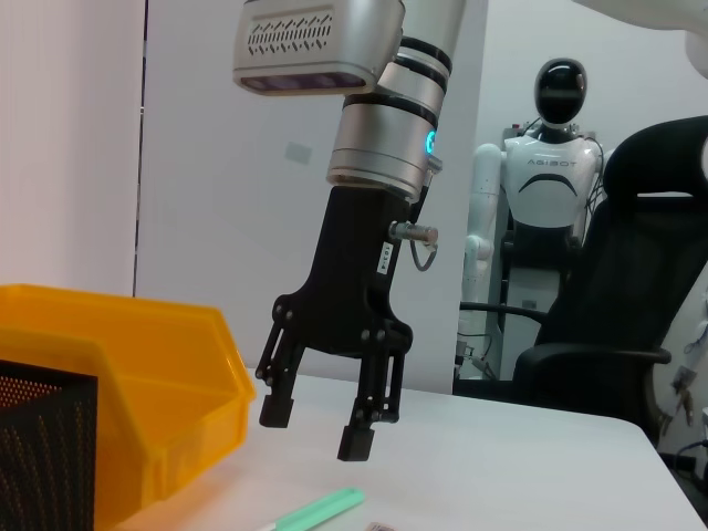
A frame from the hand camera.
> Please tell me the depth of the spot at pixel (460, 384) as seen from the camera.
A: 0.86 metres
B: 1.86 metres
B
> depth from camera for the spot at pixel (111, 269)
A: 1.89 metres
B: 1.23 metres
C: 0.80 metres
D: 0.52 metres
C
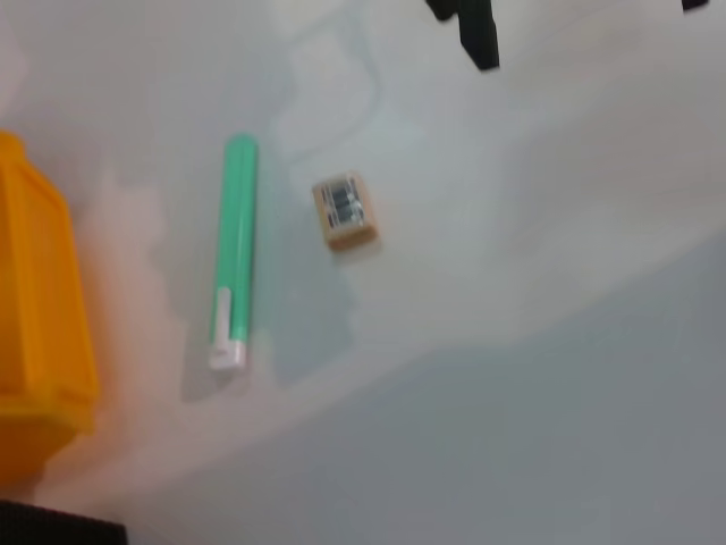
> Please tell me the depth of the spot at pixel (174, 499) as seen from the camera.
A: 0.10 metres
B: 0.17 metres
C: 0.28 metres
C
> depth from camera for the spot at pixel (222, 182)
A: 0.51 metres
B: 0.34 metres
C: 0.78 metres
B
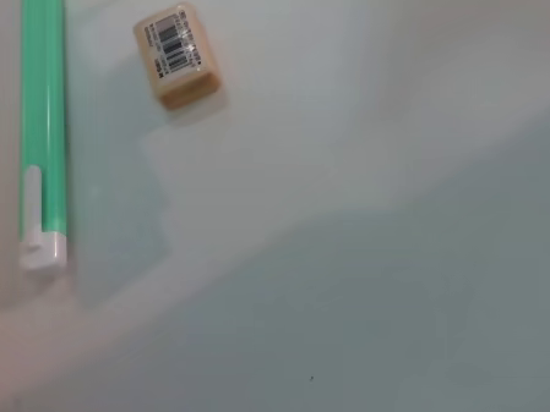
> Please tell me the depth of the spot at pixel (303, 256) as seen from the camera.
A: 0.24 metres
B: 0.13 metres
A
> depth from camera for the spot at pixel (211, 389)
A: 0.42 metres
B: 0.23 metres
B
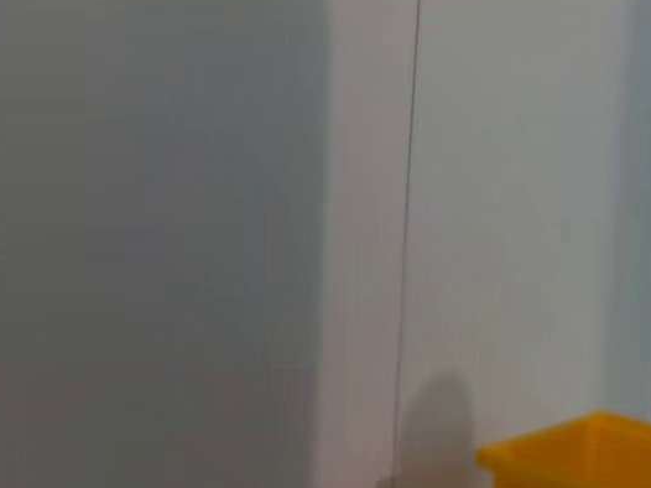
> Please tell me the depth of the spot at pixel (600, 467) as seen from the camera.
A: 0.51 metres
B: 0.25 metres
A
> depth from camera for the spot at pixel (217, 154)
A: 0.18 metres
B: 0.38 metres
B
